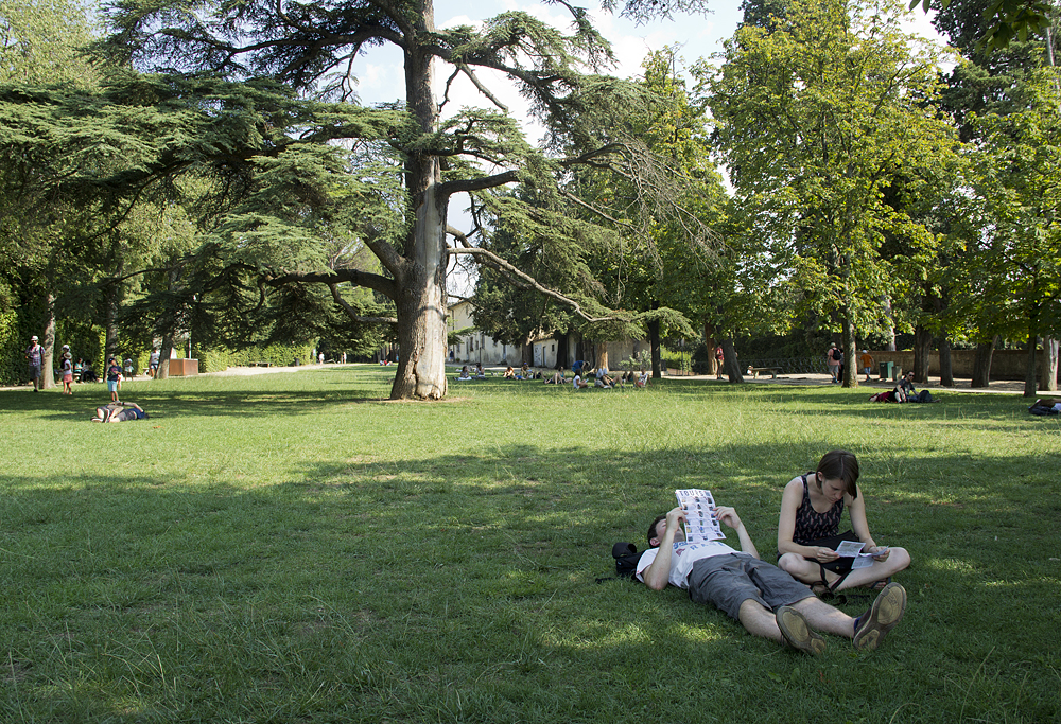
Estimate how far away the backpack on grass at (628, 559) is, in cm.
448.4
